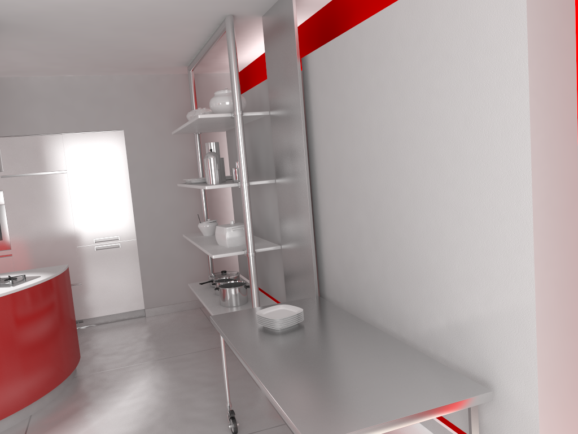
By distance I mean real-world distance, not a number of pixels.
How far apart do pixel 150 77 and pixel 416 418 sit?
465cm

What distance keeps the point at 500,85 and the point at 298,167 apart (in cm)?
172

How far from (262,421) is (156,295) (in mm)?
2811

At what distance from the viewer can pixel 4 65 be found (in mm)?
4404

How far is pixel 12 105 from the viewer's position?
491 cm

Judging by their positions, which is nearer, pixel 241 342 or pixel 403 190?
pixel 403 190

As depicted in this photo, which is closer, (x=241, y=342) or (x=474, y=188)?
(x=474, y=188)

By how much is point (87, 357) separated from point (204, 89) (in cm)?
300

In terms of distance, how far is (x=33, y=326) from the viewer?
11.2 feet

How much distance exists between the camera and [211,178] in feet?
12.6

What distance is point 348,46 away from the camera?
2.59 m

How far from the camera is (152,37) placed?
153 inches

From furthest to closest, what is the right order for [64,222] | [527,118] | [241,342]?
[64,222], [241,342], [527,118]

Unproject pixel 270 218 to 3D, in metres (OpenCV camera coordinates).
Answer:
(-0.16, 0.01, 4.18)

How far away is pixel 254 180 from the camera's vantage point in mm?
3951

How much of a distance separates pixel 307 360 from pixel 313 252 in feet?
3.52

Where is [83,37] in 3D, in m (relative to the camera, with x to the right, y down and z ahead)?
(-1.52, -1.34, 3.72)

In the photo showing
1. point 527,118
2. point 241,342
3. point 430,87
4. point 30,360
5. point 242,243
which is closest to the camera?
point 527,118

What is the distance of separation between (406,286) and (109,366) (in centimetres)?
288

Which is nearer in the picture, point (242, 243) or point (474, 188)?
point (474, 188)

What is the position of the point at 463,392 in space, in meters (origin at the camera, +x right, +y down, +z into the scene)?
(0.63, 0.63, 1.80)

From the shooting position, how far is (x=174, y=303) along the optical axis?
560cm

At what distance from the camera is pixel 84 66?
15.5 ft
